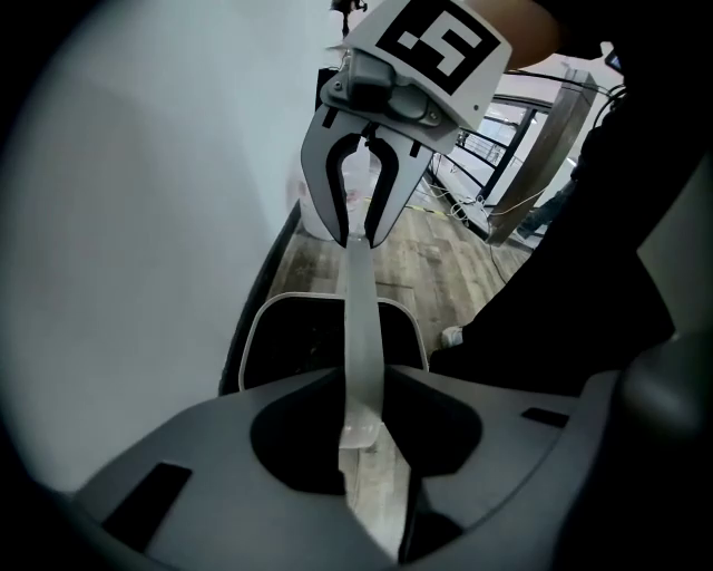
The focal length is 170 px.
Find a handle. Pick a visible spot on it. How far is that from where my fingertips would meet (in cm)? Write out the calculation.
Where the fingertips would meet: at (370, 362), depth ≈ 11.0 cm
Handle: at (363, 323), depth ≈ 10.2 cm
Ahead = object depth − fingertip depth = 10.2 − 11.0 = -0.8 cm
Right of the fingertips ≈ -0.5 cm
Down from the fingertips ≈ -2.9 cm
Distance = √(ahead² + right² + down²) = √((-0.8)² + (-0.5)² + (-2.9)²) = 3.0 cm
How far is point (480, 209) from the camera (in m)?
1.086
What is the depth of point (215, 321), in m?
0.296
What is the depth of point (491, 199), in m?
1.040
